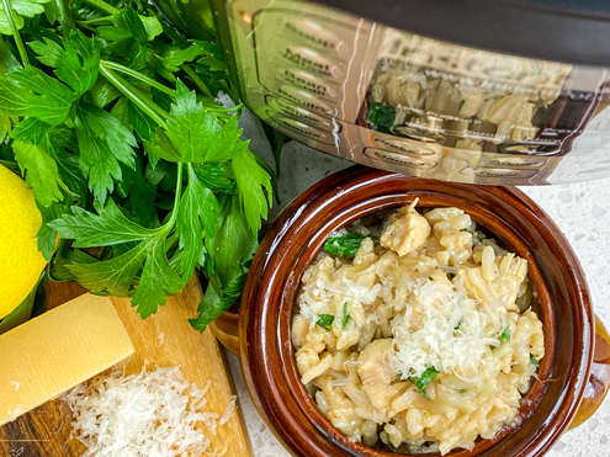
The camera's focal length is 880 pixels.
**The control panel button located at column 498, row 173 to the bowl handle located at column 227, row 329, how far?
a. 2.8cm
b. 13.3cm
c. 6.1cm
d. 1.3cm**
b

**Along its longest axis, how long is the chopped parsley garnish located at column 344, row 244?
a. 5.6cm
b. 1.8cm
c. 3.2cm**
b

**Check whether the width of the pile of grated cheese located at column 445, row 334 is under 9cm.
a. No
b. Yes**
b

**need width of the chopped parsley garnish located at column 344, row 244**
1.0cm.

